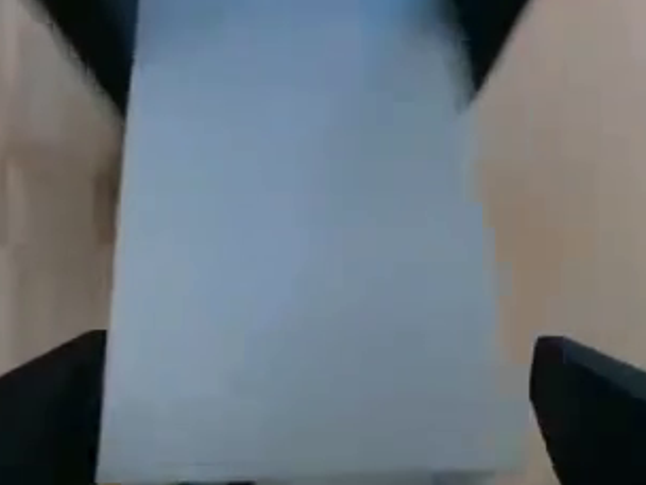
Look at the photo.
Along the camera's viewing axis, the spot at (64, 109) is 6 inches out.
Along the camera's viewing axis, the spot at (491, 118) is 7 inches out.
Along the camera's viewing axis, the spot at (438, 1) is 4 inches out.
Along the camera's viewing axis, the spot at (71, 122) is 6 inches out.
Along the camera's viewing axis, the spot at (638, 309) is 6 inches out.
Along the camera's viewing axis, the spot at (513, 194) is 6 inches out.
